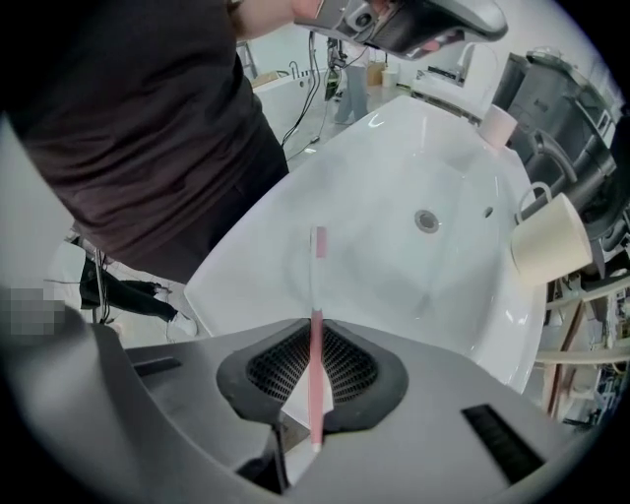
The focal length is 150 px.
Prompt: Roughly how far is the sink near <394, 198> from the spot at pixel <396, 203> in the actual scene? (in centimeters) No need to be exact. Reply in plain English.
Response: Around 1 centimetre.

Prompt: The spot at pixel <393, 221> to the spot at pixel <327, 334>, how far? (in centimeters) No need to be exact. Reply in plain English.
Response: Just about 24 centimetres.

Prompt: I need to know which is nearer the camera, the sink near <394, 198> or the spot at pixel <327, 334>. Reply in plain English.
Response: The spot at pixel <327, 334> is in front.

